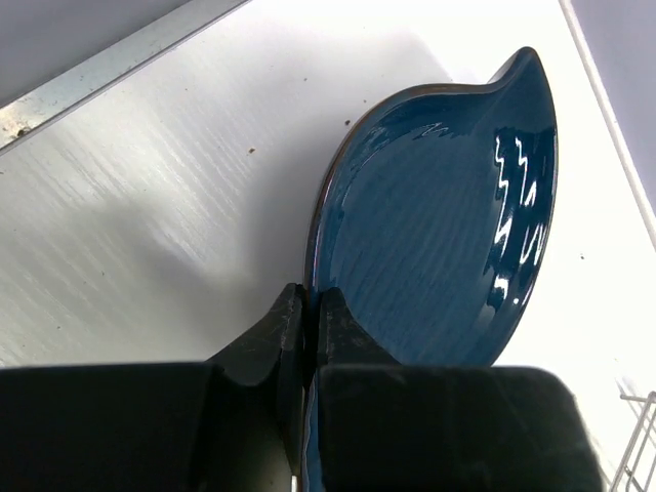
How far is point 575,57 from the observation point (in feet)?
1.019

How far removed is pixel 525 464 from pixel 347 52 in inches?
8.24

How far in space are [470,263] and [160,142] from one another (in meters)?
0.148

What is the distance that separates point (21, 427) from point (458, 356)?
0.185 m

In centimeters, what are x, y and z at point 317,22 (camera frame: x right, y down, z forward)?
(-0.7, -11.2, 19.4)

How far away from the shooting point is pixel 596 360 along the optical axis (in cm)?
31.5

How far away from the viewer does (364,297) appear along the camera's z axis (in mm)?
161

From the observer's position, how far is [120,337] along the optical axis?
0.493 feet

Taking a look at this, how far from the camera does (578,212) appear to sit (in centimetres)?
30.6

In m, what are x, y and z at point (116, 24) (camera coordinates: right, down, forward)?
(-0.084, -0.089, 0.155)

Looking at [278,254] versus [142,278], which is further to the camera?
[278,254]

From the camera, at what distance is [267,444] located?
6.5 centimetres

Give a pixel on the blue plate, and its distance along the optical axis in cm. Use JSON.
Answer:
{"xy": [431, 226], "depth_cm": 17.7}

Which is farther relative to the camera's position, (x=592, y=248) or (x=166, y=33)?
(x=592, y=248)

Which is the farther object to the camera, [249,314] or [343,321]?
[249,314]

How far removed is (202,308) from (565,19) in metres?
0.338

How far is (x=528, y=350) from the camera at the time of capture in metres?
0.271

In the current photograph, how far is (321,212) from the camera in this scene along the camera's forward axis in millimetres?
131
